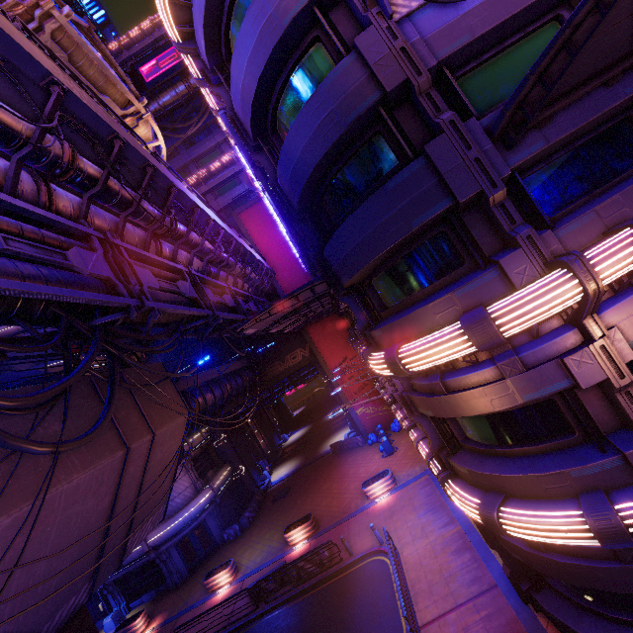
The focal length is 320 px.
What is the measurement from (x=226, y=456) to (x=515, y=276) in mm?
33546

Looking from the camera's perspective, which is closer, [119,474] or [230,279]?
[119,474]

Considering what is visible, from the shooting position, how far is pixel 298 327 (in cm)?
2822

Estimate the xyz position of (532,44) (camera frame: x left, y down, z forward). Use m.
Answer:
(-5.37, -6.78, 7.87)

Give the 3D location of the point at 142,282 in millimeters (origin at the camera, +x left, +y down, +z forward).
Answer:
(5253, -1033, 9578)

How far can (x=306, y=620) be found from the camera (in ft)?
48.5

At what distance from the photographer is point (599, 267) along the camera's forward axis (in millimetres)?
6043

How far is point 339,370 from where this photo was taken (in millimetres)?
30688

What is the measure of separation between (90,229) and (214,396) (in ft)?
51.1

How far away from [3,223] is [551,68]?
35.5ft

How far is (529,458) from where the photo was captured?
7.86m

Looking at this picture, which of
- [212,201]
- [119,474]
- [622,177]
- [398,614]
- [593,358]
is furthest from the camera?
[212,201]

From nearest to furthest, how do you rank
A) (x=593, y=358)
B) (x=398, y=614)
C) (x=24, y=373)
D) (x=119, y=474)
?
(x=593, y=358)
(x=119, y=474)
(x=398, y=614)
(x=24, y=373)

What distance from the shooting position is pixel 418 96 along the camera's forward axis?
7.15 metres

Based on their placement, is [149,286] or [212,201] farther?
[212,201]

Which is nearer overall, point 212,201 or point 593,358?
point 593,358

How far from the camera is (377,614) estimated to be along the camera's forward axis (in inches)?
513

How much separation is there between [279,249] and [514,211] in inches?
1036

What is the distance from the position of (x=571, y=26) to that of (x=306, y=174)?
5914 millimetres

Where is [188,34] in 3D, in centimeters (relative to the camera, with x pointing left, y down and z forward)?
(453, -1000, 1120)

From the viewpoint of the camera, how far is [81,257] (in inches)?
295

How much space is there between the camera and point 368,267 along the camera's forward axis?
883 centimetres

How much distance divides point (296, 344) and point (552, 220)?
27.2 m
